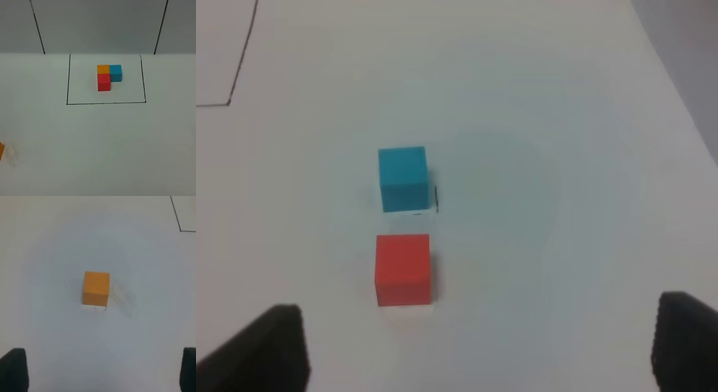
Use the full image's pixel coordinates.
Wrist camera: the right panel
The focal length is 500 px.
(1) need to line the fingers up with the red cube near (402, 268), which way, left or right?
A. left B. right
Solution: A
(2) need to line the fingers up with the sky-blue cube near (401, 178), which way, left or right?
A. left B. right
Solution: A
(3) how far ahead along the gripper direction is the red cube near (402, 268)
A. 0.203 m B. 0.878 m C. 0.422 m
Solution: A
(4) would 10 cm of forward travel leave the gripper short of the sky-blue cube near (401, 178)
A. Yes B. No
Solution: A
